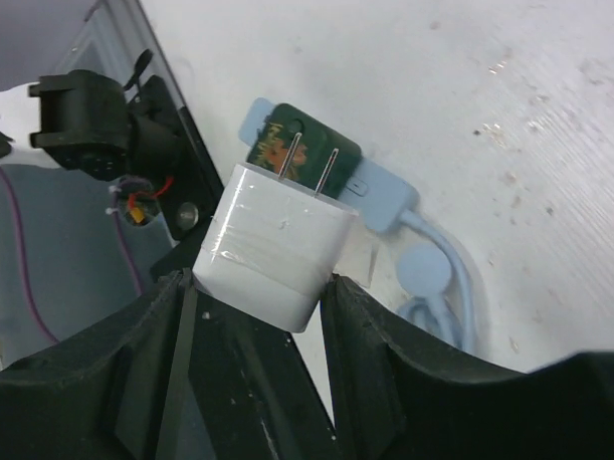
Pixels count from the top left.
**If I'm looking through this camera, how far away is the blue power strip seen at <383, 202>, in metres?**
0.330 m.

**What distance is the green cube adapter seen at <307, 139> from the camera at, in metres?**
0.299 m.

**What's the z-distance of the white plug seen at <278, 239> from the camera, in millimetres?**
130 mm.

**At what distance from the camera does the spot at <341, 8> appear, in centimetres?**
39.5 cm.

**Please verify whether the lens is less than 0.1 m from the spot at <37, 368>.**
Yes.

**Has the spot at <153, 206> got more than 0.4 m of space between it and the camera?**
Yes.

